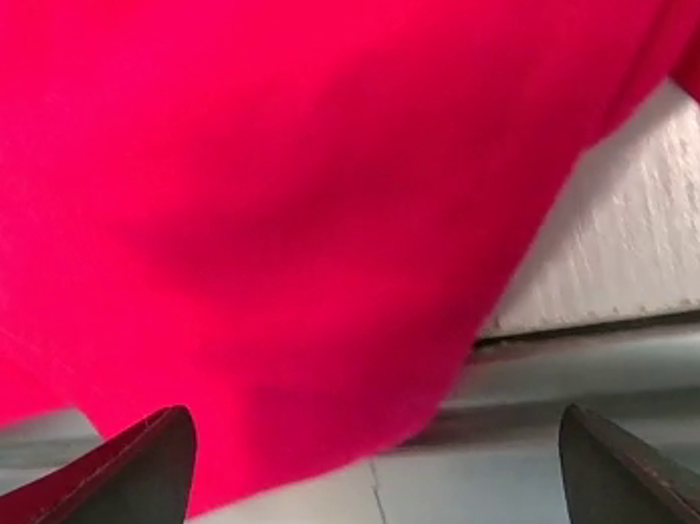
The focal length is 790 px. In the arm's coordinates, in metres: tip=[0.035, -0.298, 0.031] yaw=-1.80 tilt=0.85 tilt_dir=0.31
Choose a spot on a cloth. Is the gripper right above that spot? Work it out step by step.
Cloth: pixel (208, 125)
Spot straight below the gripper: (414, 405)
Gap right in the picture ≈ -0.032 m
Gap up in the picture ≈ 0.056 m
Picture right, in the arm's axes = (cos(yaw), sin(yaw)) = (cos(-1.80), sin(-1.80)) = (-0.227, -0.974)
Picture up, in the arm's axes = (-sin(yaw), cos(yaw)) = (0.974, -0.227)
Move = gap right · picture right + gap up · picture up = -0.032 · (-0.227, -0.974) + 0.056 · (0.974, -0.227) = (0.062, 0.018) m
Target = tip + move = (0.035, -0.298) + (0.062, 0.018) = (0.097, -0.280) m
Length of the move = √(0.062² + 0.018²) = 0.065 m
Lined up (within 0.02 m)? 0.065 ≥ 0.02, so no
